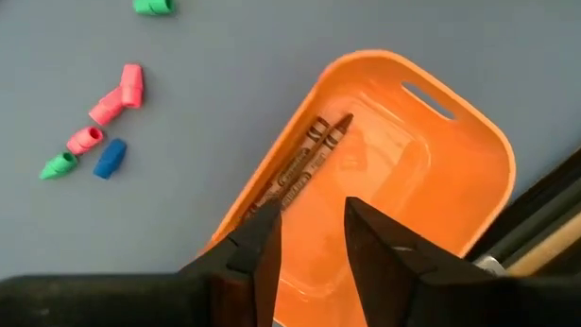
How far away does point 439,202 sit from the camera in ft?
0.565

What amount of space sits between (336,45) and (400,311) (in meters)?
0.153

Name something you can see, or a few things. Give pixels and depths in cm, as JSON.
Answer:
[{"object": "orange tray", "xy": [438, 171], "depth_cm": 18.3}]

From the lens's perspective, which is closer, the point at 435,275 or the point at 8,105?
the point at 435,275

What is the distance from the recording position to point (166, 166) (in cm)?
19.4

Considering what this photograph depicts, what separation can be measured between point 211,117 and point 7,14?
0.424 ft

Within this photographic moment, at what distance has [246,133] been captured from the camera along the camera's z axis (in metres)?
0.191

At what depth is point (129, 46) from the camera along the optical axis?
178mm

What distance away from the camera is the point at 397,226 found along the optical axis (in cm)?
8.0

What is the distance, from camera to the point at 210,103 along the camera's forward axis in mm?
186

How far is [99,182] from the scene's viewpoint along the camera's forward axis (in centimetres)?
19.4

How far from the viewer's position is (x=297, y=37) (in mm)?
180

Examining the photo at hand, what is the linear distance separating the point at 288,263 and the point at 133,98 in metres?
0.140

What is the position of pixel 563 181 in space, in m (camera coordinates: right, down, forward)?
(0.174, 0.012, 0.197)

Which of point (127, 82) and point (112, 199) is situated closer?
point (127, 82)

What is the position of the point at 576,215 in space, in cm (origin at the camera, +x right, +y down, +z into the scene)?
(18.2, 3.3, 19.7)

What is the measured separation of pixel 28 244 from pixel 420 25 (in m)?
0.287

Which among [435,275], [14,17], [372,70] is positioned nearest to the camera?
[435,275]
